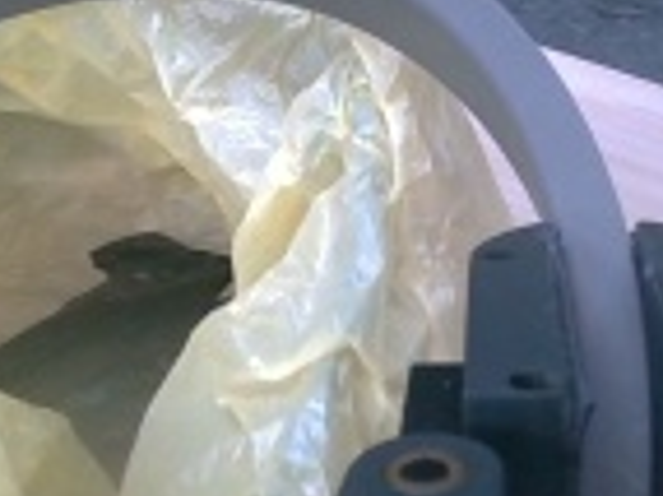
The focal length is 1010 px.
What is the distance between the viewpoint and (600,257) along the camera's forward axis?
0.101 m

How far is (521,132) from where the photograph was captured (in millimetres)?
120

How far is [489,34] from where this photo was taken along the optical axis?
0.135 m

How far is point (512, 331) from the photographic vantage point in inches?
3.28

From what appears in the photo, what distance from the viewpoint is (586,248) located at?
0.337 feet

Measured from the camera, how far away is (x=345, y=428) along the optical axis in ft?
0.400

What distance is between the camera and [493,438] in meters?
0.075

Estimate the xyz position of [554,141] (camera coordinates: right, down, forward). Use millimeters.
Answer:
(26, -13, 116)

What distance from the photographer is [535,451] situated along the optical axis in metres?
0.075

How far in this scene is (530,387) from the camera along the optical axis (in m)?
0.077
